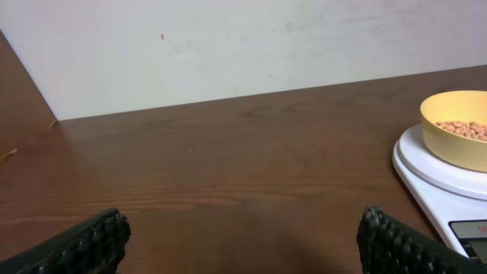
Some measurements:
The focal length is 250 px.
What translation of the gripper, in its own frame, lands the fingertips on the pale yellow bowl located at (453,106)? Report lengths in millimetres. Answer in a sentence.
The fingertips will meet the pale yellow bowl located at (453,106) after a gripper-frame move of 270mm to the right, 30mm down and 231mm forward.

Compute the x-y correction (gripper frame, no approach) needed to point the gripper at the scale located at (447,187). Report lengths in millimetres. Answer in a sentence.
The alignment correction needed for the scale located at (447,187) in the gripper frame is 212mm to the right and 88mm down.

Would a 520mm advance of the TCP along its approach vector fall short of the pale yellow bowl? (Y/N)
N

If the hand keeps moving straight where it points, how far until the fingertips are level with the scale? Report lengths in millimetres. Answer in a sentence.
The gripper's remaining advance to be level with the scale is 137mm.

